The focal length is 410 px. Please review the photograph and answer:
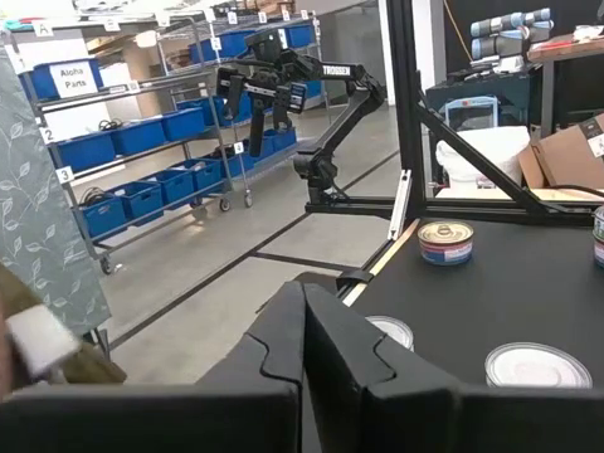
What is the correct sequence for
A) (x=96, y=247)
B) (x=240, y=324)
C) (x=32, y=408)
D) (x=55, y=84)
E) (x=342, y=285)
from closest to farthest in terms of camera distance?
(x=32, y=408)
(x=342, y=285)
(x=240, y=324)
(x=55, y=84)
(x=96, y=247)

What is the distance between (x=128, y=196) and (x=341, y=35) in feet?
9.557

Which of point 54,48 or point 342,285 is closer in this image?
point 342,285

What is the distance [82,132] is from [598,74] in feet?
12.653

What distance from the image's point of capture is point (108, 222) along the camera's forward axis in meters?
2.982

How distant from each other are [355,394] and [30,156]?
4.522 feet

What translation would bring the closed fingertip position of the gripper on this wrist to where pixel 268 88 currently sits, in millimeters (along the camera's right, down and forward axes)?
(-75, -317, 771)

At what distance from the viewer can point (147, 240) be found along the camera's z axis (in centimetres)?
340.9

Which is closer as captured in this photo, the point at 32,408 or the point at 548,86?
the point at 32,408

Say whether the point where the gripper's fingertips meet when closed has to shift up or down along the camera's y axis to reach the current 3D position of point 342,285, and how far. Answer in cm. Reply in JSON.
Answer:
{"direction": "down", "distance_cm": 8.0}

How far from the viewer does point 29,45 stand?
9.130ft

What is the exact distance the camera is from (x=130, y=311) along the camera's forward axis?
2313 millimetres

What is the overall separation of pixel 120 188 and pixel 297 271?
172.9cm

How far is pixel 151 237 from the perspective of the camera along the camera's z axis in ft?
11.485

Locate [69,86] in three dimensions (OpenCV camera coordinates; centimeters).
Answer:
(-171.0, -103.4, 284.2)

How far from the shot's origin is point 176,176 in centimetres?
342.1

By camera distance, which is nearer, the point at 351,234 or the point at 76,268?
the point at 76,268

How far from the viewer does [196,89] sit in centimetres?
376.2

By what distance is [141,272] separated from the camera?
9.226 feet

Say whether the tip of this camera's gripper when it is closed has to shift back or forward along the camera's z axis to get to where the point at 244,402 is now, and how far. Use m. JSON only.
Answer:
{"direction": "back", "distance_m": 0.074}

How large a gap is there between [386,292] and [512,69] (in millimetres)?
3623

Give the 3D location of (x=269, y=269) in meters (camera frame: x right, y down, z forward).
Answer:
(-0.208, 0.273, 2.556)

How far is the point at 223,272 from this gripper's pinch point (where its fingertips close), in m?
2.574

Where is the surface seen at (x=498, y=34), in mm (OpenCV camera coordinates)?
(1692, -1661, 3678)

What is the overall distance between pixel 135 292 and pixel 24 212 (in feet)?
4.883

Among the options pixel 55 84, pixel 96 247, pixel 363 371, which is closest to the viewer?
pixel 363 371

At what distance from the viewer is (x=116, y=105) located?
3284 millimetres
